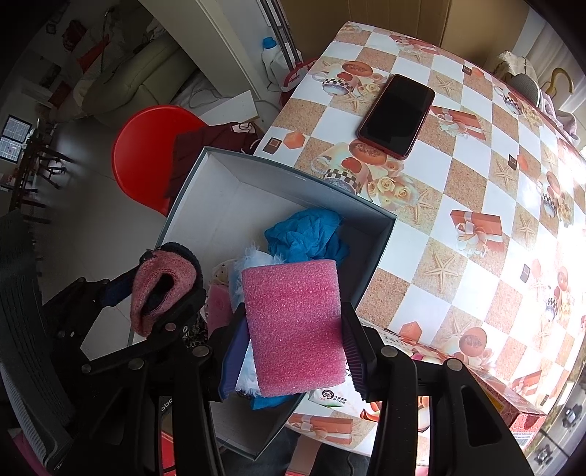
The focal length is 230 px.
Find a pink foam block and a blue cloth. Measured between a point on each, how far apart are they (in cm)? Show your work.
Pink foam block: at (292, 301), depth ≈ 10.6 cm
Blue cloth: at (308, 235), depth ≈ 21.0 cm
Difference across the image ≈ 4.0 cm
Depth difference = 21.0 - 10.6 = 10.4 cm
Straight-line distance = √(difference across the image² + depth difference²) = √(4.0² + 10.4²) = 11.1 cm
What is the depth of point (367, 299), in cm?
25.4
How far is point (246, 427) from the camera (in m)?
0.211
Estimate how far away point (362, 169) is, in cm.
26.9
